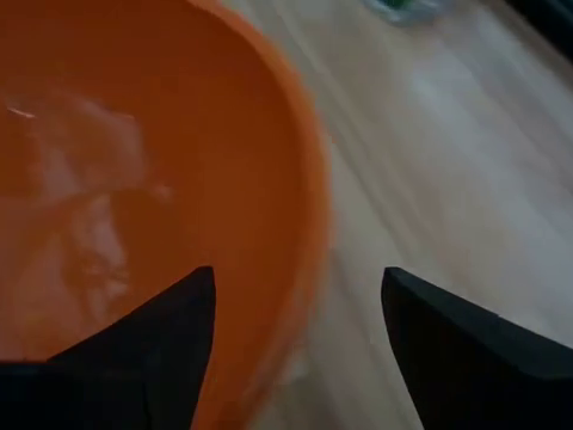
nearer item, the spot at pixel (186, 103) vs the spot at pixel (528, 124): spot at pixel (186, 103)
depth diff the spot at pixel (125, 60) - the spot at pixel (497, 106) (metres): -0.071
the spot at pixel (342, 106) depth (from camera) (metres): 0.262
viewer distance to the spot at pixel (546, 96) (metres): 0.271
